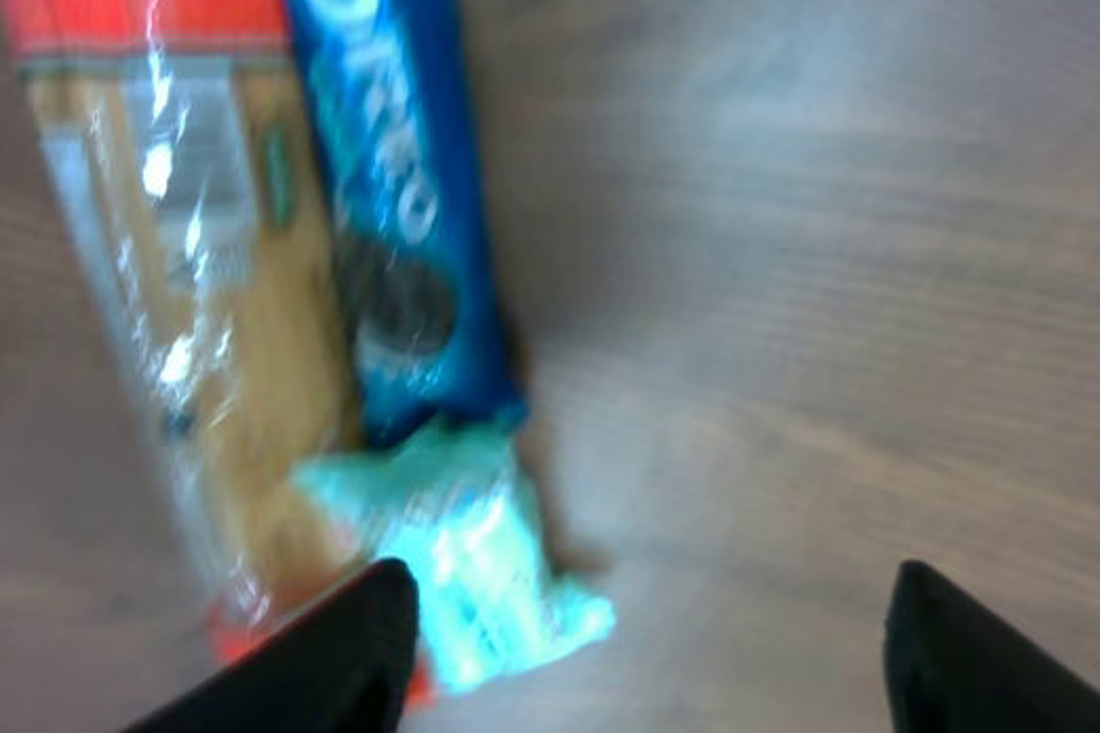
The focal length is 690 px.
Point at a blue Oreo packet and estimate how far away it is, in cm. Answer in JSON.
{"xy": [371, 20], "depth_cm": 18.4}
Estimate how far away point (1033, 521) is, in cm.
30.5
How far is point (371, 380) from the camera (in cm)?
23.1
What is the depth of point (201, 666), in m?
0.31
